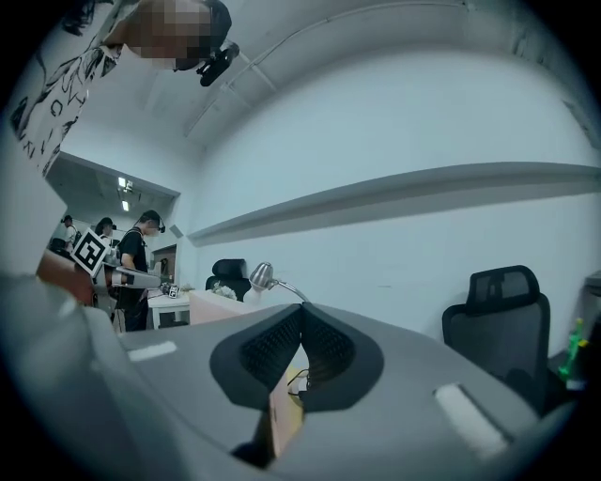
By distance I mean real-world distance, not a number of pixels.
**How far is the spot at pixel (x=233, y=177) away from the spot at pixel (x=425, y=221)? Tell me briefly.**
1487 millimeters

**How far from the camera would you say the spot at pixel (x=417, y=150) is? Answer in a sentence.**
I'd estimate 486 millimeters.

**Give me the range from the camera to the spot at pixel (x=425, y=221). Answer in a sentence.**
I'd estimate 558 millimeters.

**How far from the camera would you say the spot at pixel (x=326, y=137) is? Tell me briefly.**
Depth: 755 millimeters.

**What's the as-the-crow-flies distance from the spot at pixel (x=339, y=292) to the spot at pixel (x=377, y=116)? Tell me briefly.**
About 1019 millimeters.

